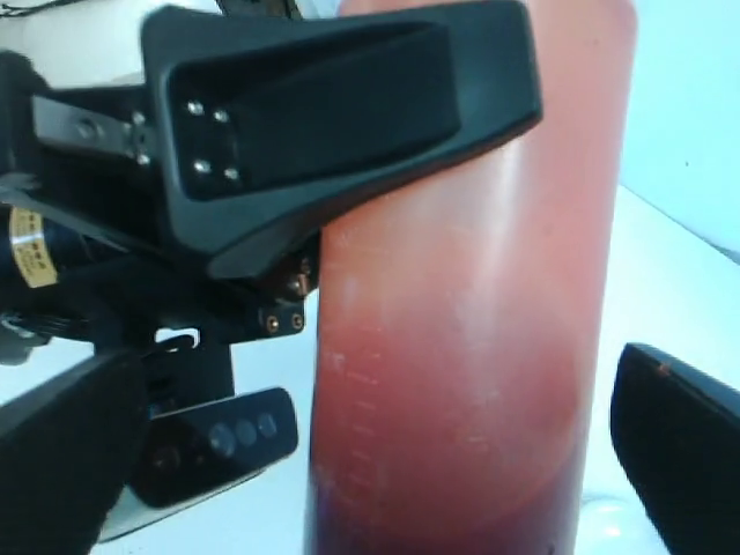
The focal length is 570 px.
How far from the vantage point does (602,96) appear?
0.098 meters

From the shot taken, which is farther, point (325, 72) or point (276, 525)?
point (276, 525)

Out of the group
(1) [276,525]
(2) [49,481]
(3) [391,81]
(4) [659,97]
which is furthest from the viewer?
(4) [659,97]

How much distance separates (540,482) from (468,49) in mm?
72

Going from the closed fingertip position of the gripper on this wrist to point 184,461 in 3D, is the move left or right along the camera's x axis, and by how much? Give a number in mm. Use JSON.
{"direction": "left", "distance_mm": 37}

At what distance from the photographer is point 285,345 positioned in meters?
0.496

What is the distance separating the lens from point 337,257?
0.103 metres

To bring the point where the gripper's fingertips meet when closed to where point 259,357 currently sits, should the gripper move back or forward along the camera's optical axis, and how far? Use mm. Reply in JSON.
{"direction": "forward", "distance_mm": 370}

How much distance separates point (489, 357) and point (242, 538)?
34.4cm

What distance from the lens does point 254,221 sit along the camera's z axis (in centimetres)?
9.5

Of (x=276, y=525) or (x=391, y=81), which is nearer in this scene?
(x=391, y=81)

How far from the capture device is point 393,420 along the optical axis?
0.314 ft

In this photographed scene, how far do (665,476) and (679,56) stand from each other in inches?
18.60

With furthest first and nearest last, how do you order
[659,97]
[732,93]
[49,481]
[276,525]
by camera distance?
[659,97] → [732,93] → [276,525] → [49,481]

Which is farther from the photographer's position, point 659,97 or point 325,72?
point 659,97

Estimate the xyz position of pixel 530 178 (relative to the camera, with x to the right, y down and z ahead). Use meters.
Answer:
(0.026, -0.012, 0.093)

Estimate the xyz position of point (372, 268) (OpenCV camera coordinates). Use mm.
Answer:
(1, 2, 97)

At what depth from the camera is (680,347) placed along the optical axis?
43.4 cm

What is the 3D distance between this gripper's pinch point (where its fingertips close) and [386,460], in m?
0.023

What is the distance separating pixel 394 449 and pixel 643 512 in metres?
0.039

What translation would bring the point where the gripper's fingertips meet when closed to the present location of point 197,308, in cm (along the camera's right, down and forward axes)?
(-4.9, -1.9, 3.7)

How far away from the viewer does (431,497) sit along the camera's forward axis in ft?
0.311

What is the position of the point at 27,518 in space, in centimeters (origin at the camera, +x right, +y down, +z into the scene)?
(-3.8, 2.9, 6.3)

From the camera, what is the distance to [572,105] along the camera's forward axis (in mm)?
95

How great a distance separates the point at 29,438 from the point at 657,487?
85mm

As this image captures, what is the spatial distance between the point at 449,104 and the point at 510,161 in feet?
0.045

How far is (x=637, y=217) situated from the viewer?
552 mm
